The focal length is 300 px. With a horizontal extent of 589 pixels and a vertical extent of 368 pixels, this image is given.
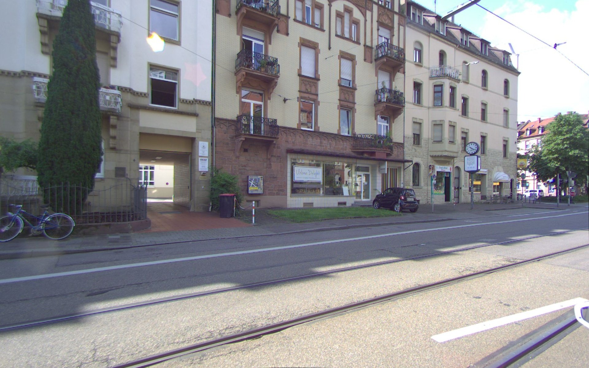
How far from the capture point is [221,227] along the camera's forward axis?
10.8 meters

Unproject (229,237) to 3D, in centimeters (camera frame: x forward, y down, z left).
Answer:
(929, 151, 207)

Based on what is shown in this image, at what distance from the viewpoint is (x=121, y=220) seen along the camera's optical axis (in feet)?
30.8

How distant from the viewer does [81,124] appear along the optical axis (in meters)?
9.28

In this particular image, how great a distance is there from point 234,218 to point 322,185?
12.9 meters

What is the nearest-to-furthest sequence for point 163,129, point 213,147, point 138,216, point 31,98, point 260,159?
point 138,216 → point 31,98 → point 163,129 → point 213,147 → point 260,159

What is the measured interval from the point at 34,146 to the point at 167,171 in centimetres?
2690

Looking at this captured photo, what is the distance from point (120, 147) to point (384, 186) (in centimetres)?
1901

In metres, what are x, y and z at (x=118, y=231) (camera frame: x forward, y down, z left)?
(9.27, 1.34, 5.47)

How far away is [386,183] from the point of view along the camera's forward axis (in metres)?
25.2

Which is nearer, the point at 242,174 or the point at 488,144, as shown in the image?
the point at 242,174

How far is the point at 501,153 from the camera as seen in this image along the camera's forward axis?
36267 mm

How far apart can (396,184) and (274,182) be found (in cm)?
1199

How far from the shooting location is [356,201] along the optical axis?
2232 cm

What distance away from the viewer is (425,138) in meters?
27.6

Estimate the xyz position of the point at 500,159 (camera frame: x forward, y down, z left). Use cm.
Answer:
(3542, -300, -2393)

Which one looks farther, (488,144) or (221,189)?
(488,144)

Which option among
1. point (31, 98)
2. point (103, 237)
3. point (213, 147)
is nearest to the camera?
point (103, 237)

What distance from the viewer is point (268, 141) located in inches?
724

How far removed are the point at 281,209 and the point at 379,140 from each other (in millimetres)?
12340

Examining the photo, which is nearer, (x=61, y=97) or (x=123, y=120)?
(x=61, y=97)

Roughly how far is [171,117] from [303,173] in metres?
8.73

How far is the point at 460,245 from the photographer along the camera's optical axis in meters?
8.03
